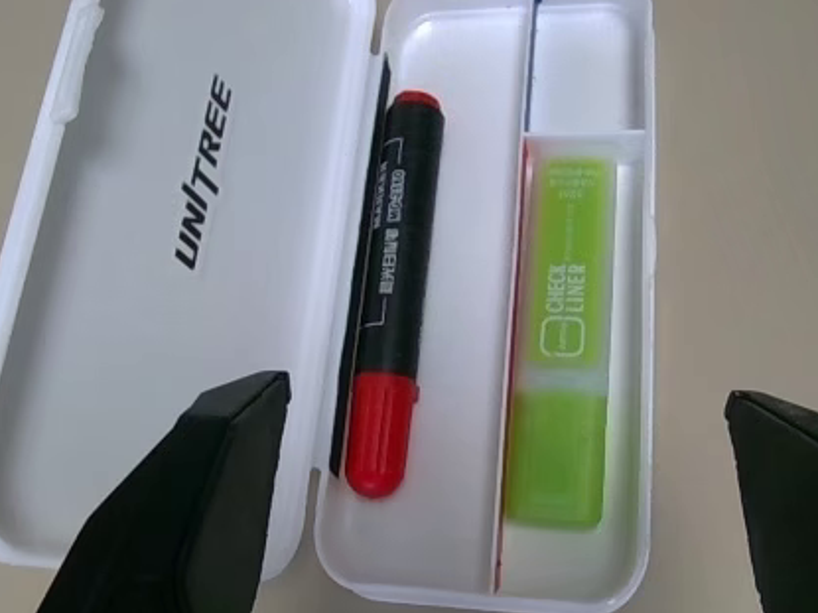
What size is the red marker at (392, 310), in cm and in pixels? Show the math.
True size: about 12.3 cm
Opposite edges: (374, 498), (413, 92)
Size in the image = sqrt((413 - 374)^2 + (498 - 92)^2) = 408 px
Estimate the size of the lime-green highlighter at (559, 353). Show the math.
True size: about 10.5 cm
Opposite edges: (552, 524), (568, 158)
Size in the image = sqrt((568 - 552)^2 + (524 - 158)^2) = 366 px
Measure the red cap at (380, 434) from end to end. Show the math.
True size: about 3.3 cm
Opposite edges: (375, 498), (385, 374)
Size in the image = sqrt((385 - 375)^2 + (498 - 374)^2) = 124 px
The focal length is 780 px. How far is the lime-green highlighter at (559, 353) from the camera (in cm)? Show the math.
Distance = focal length * true size / size in the image = 780 * 10.5 / 366 = 22.4 cm
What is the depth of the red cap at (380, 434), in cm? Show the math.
Distance = focal length * true size / size in the image = 780 * 3.3 / 124 = 20.8 cm
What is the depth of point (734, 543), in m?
0.198
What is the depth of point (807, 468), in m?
0.097
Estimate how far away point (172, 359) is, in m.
0.183
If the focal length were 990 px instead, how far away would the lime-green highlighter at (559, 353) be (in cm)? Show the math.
Distance = focal length * true size / size in the image = 990 * 10.5 / 366 = 28.4 cm
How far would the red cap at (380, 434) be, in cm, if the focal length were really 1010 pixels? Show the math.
Distance = focal length * true size / size in the image = 1010 * 3.3 / 124 = 26.9 cm
